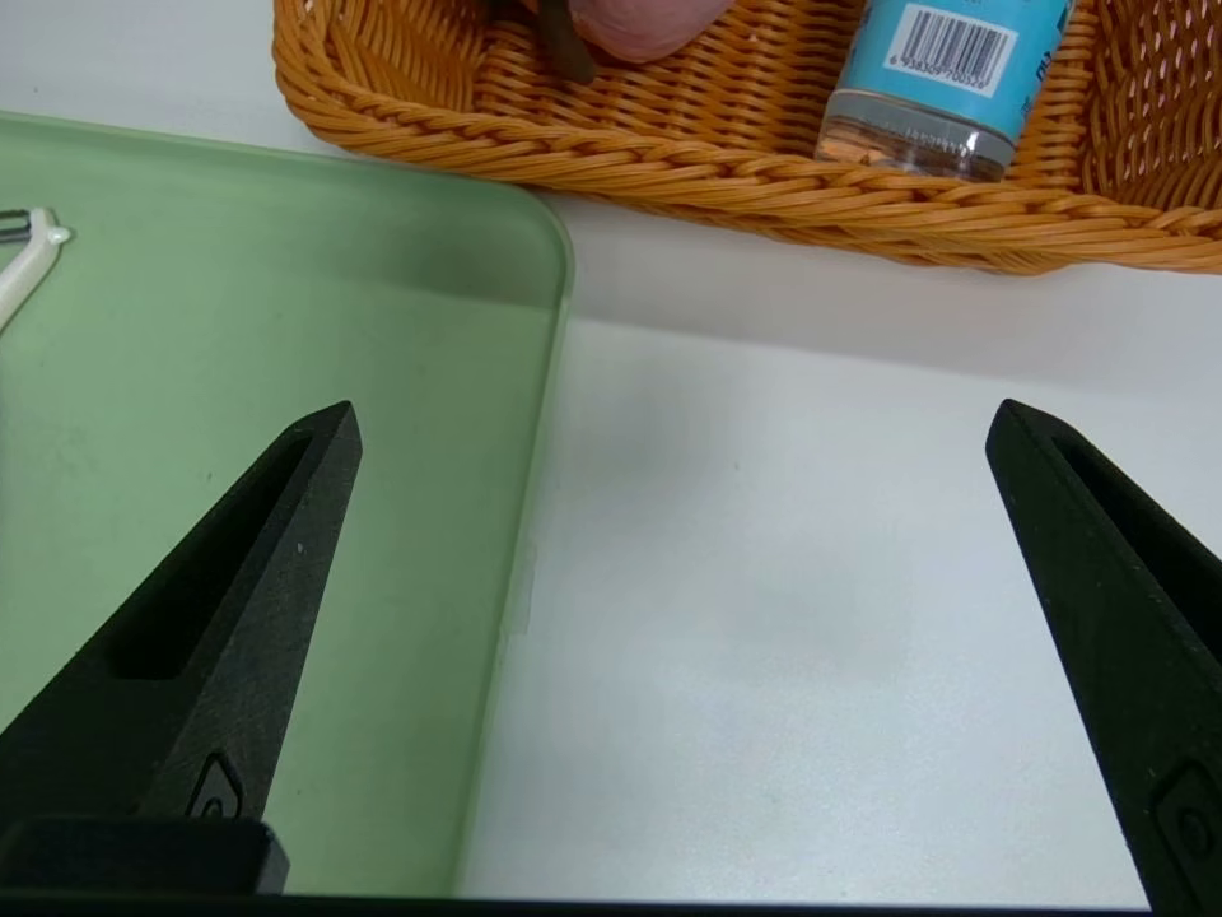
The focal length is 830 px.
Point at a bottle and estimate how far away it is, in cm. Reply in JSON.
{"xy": [929, 106], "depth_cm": 23.6}
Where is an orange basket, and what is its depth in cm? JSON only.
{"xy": [1189, 170], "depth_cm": 25.3}
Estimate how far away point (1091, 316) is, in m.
0.298
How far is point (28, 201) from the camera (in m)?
0.314
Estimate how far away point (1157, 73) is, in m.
0.277
